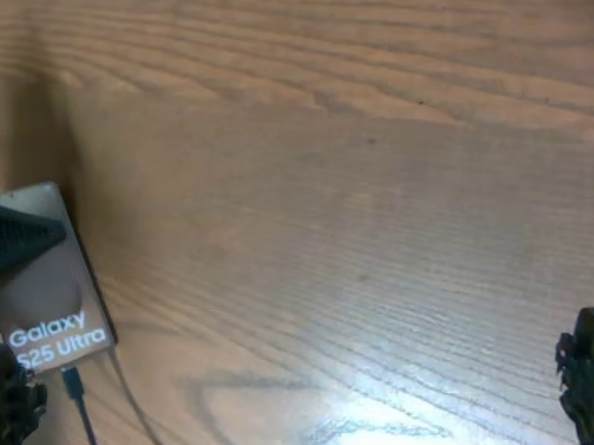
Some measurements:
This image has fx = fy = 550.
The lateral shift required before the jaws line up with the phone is 18 cm left.
